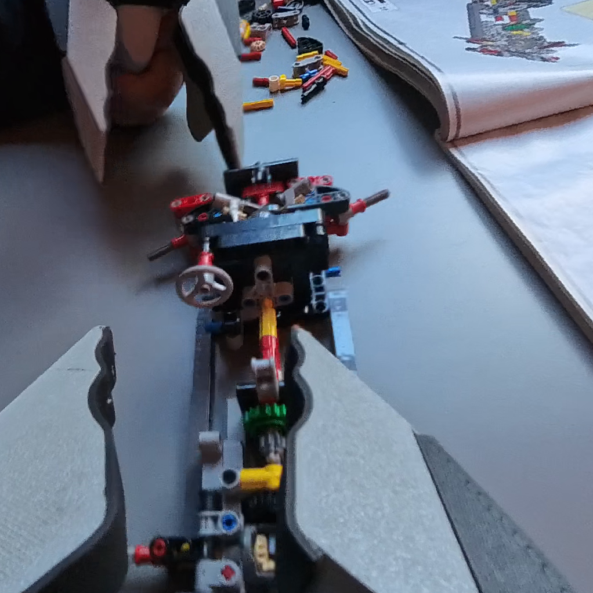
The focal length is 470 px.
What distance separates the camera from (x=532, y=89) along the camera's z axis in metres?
0.325

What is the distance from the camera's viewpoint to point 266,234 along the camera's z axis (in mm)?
210

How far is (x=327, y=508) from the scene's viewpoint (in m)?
0.074

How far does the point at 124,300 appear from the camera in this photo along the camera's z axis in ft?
0.816

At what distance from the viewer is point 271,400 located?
17.6 cm

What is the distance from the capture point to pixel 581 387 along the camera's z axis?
21.5 centimetres

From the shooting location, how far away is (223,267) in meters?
0.208

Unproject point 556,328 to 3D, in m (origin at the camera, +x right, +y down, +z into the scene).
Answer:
(0.110, 0.018, 0.236)

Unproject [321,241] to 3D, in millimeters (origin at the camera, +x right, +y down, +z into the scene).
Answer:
(7, -20, 210)

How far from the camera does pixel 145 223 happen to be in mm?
292

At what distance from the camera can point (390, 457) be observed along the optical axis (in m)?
0.089

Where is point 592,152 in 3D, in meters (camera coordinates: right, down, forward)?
(0.153, -0.072, 0.313)
